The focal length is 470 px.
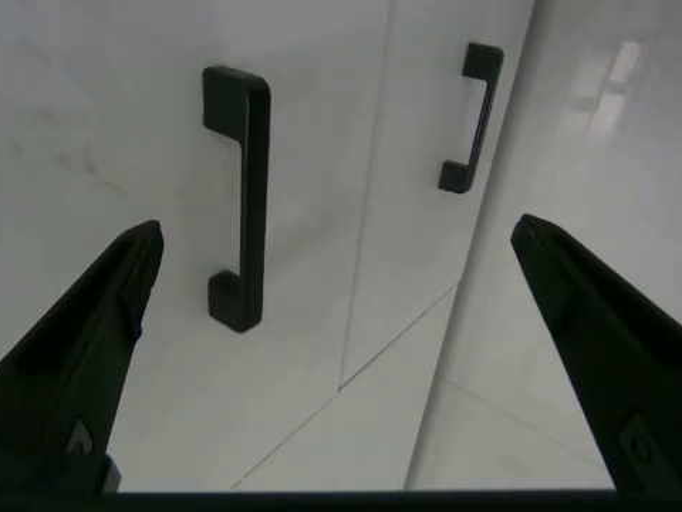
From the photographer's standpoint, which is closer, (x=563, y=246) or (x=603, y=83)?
(x=563, y=246)

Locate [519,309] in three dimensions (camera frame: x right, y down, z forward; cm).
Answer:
(21.1, 6.4, 56.6)

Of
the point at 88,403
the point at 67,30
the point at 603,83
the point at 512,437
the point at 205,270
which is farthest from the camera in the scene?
the point at 512,437

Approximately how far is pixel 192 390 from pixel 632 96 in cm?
45.3

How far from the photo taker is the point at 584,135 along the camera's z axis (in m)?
0.468

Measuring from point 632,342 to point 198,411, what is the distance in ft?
0.575

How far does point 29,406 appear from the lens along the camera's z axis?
0.065 m

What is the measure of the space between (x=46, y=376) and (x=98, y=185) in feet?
0.247

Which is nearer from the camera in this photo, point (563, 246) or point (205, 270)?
point (563, 246)

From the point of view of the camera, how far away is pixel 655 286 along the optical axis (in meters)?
0.475

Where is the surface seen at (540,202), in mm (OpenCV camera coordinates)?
(212, -57, 510)

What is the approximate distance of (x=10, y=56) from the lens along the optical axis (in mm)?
104

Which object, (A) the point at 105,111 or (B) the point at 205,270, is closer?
(A) the point at 105,111

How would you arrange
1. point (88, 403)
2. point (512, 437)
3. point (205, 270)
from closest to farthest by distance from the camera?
point (88, 403)
point (205, 270)
point (512, 437)

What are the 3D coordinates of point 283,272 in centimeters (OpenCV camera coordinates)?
(-2.8, 0.8, 22.2)

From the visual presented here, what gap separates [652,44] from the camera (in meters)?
0.417

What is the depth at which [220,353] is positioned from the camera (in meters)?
0.201

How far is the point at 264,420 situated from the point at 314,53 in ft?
0.630

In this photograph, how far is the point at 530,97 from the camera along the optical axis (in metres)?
0.480

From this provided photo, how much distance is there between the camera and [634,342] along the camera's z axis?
0.288 ft

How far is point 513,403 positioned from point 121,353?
23.97 inches

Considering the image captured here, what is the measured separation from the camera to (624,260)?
48.3 cm
